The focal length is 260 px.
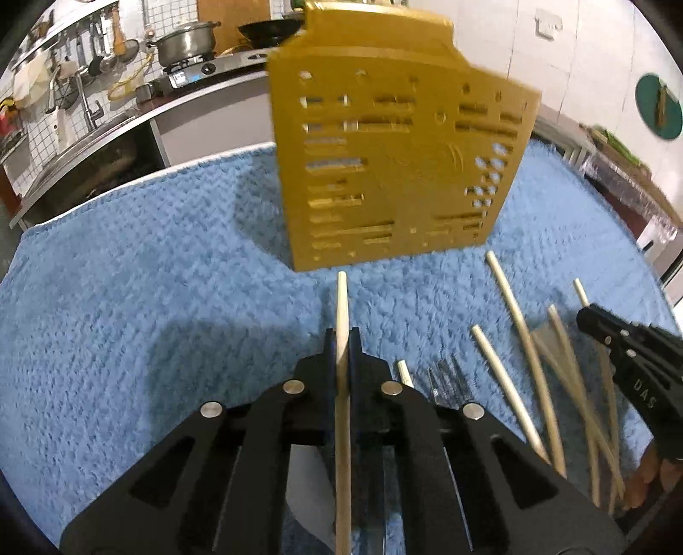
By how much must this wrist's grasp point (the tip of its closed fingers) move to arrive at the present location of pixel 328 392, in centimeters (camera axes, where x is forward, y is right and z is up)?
(-5.0, -0.4, -0.5)

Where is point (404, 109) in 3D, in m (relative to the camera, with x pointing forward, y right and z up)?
(0.099, 0.028, 0.073)

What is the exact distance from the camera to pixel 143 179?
25.1 cm

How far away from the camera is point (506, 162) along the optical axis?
0.437 ft

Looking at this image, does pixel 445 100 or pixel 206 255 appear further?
pixel 206 255

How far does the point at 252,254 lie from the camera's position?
18.0 cm

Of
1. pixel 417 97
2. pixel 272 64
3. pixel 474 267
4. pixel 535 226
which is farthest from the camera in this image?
pixel 535 226

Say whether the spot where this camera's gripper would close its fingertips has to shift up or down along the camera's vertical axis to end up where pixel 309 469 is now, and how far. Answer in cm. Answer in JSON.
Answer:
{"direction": "down", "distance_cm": 5.8}

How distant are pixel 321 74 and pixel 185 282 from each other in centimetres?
15.5

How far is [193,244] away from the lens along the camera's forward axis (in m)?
0.18

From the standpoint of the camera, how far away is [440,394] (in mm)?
122

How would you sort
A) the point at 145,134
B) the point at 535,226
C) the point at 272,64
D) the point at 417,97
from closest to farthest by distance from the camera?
the point at 272,64
the point at 417,97
the point at 535,226
the point at 145,134

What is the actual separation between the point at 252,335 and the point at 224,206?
0.425ft

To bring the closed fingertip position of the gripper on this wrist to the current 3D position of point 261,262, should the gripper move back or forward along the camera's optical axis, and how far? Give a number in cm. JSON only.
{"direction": "forward", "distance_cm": 4.4}

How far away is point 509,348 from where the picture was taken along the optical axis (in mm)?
138

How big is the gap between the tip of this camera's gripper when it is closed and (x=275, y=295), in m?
0.05

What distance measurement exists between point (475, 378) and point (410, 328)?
0.05 m

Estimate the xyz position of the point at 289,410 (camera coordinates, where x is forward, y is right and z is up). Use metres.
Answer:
(0.071, -0.016, -0.042)

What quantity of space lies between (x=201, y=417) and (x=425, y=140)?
145mm

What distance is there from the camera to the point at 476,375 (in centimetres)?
12.8

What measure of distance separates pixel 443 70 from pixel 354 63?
0.04m

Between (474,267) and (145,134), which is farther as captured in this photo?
(145,134)

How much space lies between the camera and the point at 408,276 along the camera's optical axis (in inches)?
6.72

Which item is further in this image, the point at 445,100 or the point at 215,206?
the point at 215,206

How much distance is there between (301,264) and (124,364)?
14.1 centimetres

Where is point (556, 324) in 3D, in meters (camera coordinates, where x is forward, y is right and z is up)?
(0.143, 0.158, -0.038)

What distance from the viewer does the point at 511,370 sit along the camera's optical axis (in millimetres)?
128
